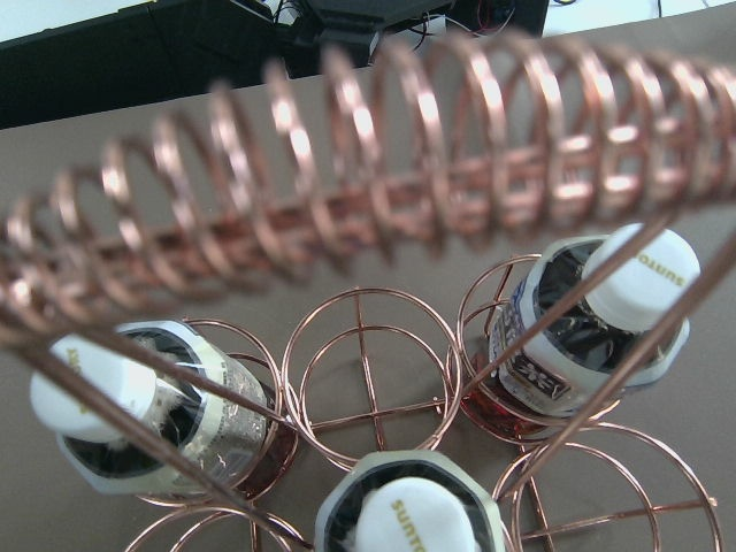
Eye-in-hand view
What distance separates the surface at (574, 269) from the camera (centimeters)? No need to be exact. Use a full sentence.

From the viewpoint of this photo, the surface at (574, 269) is 21 cm away.

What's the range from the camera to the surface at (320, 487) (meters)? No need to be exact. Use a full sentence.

From the lens, the surface at (320, 487) is about 0.34 m away.

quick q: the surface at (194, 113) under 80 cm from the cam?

Yes.

